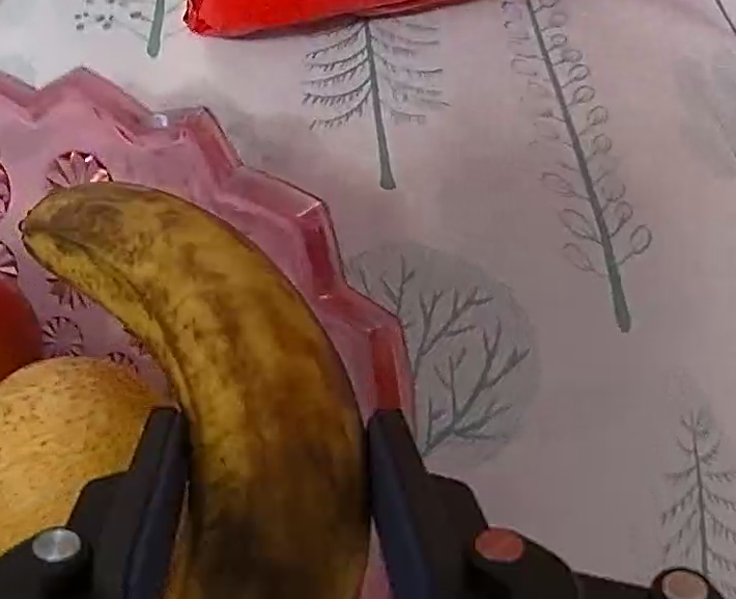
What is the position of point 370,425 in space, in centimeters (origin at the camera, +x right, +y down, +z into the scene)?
(0.1, 2.4, 12.0)

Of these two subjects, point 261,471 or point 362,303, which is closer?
point 261,471

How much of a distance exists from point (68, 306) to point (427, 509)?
15.9 cm

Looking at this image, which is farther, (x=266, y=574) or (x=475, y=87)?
(x=475, y=87)

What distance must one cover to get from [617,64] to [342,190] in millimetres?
154

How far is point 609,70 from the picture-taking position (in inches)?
10.81

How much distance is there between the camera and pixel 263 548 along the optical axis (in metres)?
0.106

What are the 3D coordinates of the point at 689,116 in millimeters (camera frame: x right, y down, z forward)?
(158, -83, 268)

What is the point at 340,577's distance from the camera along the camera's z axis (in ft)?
0.362

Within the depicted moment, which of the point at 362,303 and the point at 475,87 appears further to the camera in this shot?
the point at 475,87

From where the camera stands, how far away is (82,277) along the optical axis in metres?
0.130

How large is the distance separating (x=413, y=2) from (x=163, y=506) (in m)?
0.260

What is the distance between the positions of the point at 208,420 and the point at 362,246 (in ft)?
0.434

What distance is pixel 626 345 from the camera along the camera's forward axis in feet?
0.748

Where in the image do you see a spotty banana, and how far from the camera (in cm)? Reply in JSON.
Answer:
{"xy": [243, 397], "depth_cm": 11.4}

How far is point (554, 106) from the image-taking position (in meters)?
0.264

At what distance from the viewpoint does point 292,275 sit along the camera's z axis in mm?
163

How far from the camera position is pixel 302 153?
24.9 cm
